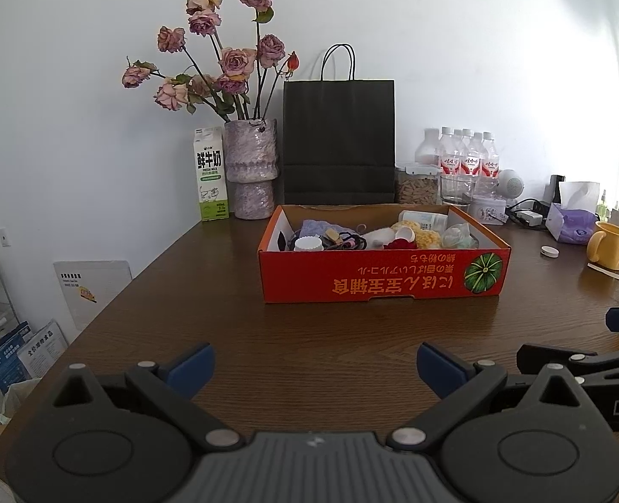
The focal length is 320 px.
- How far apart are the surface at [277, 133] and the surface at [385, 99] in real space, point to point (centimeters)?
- approx 28.1 centimeters
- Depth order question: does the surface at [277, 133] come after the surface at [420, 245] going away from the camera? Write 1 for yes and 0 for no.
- 1
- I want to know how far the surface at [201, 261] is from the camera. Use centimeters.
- About 53.9 centimeters from the camera.
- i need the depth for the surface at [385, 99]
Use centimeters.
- The surface at [385, 99] sits about 63.4 centimeters away.
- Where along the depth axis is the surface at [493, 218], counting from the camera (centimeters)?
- 68.5 centimeters.
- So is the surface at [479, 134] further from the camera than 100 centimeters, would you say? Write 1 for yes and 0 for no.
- 0
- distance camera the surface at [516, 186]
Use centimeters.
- Approximately 71.8 centimeters.
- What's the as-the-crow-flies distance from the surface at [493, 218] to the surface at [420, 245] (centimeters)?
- That's roughly 38.1 centimeters.
